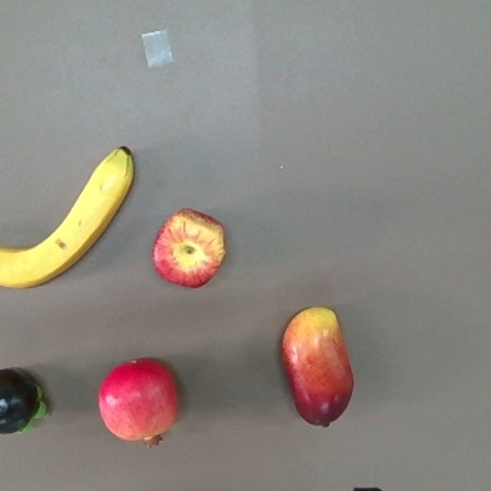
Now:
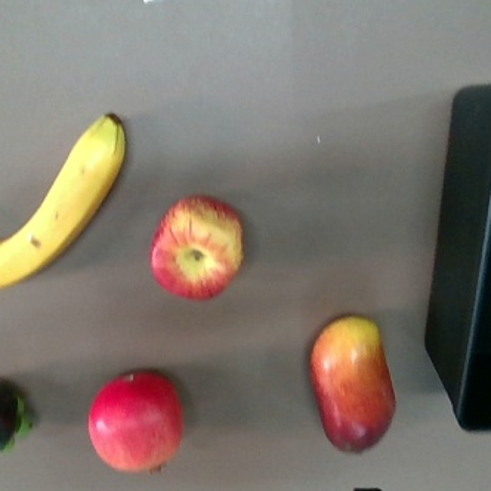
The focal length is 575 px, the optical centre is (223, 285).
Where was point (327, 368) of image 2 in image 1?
[295, 347]
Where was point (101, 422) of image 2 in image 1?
[110, 395]
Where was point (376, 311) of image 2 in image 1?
[335, 304]
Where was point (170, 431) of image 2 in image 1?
[168, 402]
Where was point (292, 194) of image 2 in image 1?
[262, 209]
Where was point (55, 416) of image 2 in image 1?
[67, 404]
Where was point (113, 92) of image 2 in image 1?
[124, 132]
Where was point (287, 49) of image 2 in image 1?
[255, 100]
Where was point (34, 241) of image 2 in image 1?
[60, 243]
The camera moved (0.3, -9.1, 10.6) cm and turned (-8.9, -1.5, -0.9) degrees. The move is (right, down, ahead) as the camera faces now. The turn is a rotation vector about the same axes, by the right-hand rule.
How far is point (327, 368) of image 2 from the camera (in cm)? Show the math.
Match in image 1: (295, 347)
Lens distortion: small
Corrected for the turn = (295, 347) rotated by (8.9, 1.5, 0.9) degrees = (310, 259)
Shift in y = 259 - 368 = -109 px
Pixels from centre = 259 - 285 = -26 px
Depth = (focal length · move down - pixels from centre · move ahead) / shift = (575 · (-9.1) - (-26) · 10.6) / (-109) = (-5232.5 - (-275.6)) / (-109) = -4956.9 / (-109) = 45.5 cm
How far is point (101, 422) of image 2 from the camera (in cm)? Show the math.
Match in image 1: (110, 395)
Lens distortion: small
Corrected for the turn = (110, 395) rotated by (8.9, 1.5, 0.9) degrees = (126, 302)
Shift in y = 302 - 422 = -120 px
Pixels from centre = 302 - 285 = 17 px
Depth = (focal length · move down - pixels from centre · move ahead) / shift = (575 · (-9.1) - 17 · 10.6) / (-120) = (-5232.5 - 180.2) / (-120) = -5412.7 / (-120) = 45.1 cm
